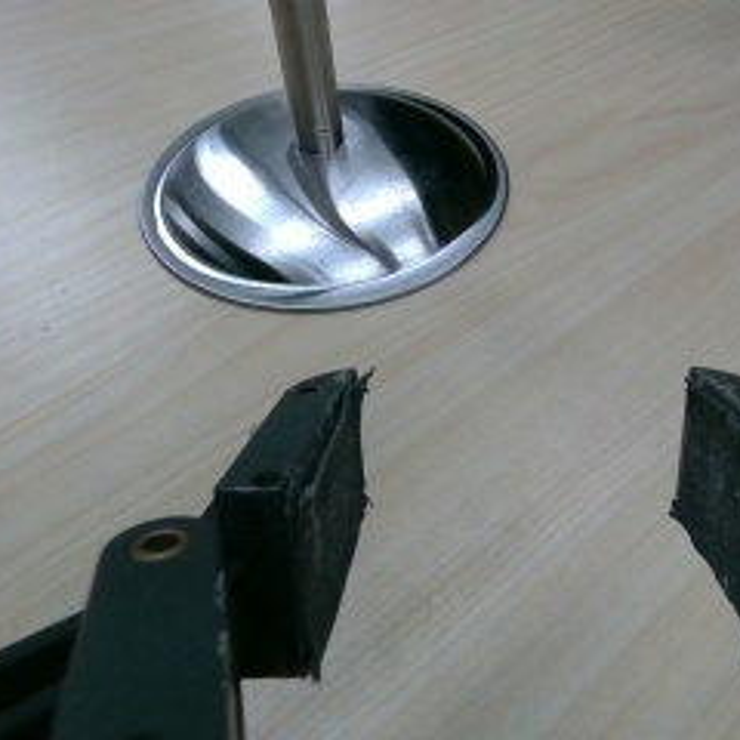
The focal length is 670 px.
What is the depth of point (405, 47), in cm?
34.4
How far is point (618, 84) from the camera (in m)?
0.33
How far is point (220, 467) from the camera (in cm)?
18.6
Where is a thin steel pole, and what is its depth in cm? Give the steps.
Location: (300, 63)
Edge pixels: (283, 79), (332, 71)
Apparent span = sqrt((332 - 283)^2 + (79 - 71)^2) = 50 px
Actual span ≈ 1.7 cm
Depth = focal length * actual span / apparent span = 670 * 1.7 / 50 = 22.8 cm
